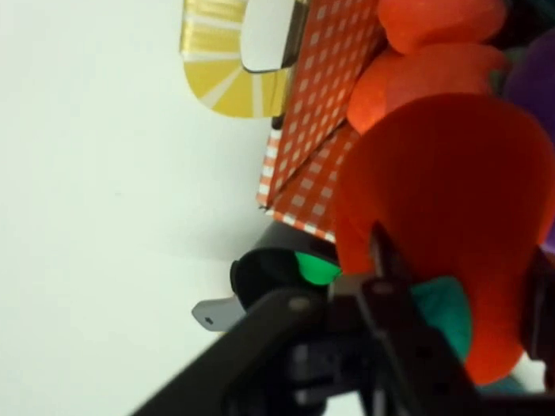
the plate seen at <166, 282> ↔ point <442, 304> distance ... not in this picture
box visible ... yes
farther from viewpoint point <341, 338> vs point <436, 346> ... point <341, 338>
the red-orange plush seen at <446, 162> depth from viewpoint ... 0.149 metres
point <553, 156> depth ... 0.155 metres
